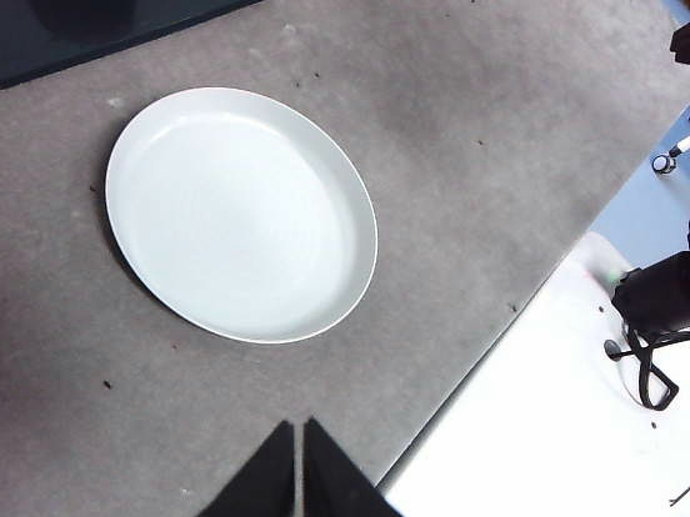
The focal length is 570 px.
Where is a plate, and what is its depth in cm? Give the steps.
Position in the image: (241, 212)
Endpoints: (120, 135), (363, 296)
Apparent size = sqrt((363 - 120)^2 + (296 - 135)^2) = 291 px
Physical size: about 18.8 cm
Depth = focal length * physical size / apparent size = 570 * 18.8 / 291 = 36.8 cm
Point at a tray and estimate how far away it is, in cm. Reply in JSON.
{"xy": [4, 43], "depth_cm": 35.4}
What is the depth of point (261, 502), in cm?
8.7
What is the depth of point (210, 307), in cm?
35.1
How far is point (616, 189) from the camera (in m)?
0.590
